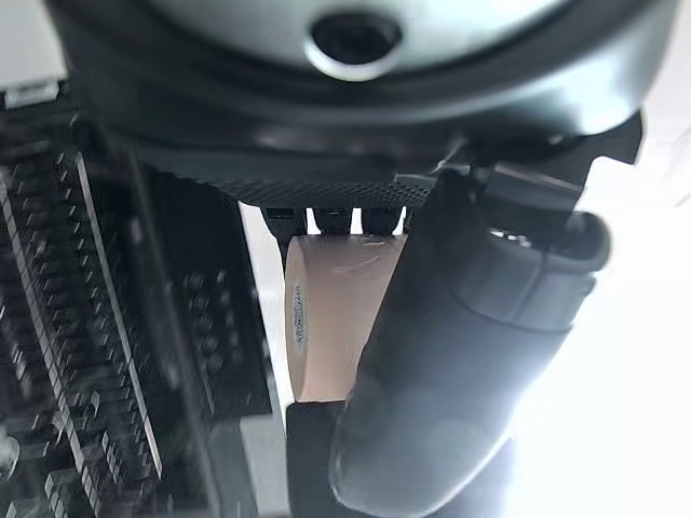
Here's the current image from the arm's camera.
[request] What distance separates pixel (299, 68) from pixel (417, 152)? Use centimetres.
[reply] ~2.4 centimetres
[request] Which one is farther, camera-wise: pixel (294, 171) or pixel (368, 369)?
[reply] pixel (368, 369)
[request] is the camera less than 30 centimetres away from pixel (11, 370)
Yes or no?
[reply] no
[request] Less than 20 centimetres from the camera: is that where pixel (393, 447) is? Yes or no?
[reply] yes
[request] What's the depth of pixel (417, 152) in this frame? Use centimetres.
[reply] ~6.1 centimetres
[request] What's the straight distance from pixel (393, 447) over to pixel (11, 370)? Use centimetres.
[reply] ~55.9 centimetres
[request] Is pixel (310, 378) nearer to the camera than pixel (299, 68), or the other way round?
[reply] pixel (299, 68)
